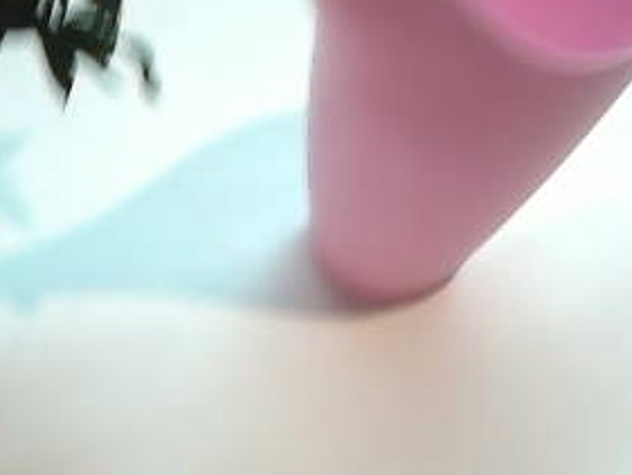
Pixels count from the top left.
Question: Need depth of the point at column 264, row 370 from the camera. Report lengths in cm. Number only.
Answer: 47.6

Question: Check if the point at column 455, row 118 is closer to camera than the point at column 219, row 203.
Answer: yes

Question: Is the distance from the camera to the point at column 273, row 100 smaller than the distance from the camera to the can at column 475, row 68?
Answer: no

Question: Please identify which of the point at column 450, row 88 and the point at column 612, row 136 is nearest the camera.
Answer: point at column 450, row 88

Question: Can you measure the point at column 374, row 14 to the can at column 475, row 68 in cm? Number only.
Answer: 4.2

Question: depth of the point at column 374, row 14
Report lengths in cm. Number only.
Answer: 34.4

